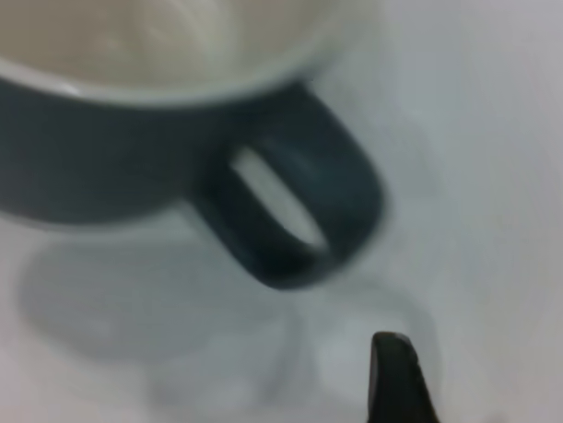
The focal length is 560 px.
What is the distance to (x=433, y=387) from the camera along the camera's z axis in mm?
175

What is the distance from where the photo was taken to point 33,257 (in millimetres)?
140

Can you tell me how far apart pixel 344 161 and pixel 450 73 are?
10.4cm

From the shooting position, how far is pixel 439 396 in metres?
0.18

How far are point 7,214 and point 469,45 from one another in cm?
15.5

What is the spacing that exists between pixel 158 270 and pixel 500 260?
0.375ft

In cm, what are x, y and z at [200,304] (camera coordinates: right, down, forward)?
(-2.2, 2.6, 15.3)

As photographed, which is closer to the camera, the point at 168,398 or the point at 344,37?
the point at 168,398

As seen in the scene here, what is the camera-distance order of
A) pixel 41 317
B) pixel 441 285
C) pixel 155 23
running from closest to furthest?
pixel 41 317 → pixel 155 23 → pixel 441 285

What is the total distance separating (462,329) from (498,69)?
91mm

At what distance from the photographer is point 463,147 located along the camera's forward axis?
19.0 centimetres

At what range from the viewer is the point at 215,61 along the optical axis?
6.52 inches

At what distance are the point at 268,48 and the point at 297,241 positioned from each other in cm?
6.2

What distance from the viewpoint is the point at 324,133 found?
0.10 metres

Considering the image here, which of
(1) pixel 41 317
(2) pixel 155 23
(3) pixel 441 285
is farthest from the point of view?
(3) pixel 441 285

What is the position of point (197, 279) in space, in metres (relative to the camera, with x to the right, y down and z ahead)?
(-0.023, 0.019, 0.154)

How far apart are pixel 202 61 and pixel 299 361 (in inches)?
3.61

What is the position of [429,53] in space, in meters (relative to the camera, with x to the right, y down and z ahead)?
(0.049, -0.053, 0.189)

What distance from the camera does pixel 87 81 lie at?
152 millimetres

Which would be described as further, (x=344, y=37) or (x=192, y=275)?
(x=344, y=37)

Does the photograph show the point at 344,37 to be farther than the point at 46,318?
Yes

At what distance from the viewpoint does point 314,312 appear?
165mm

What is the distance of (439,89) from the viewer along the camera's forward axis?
189 mm
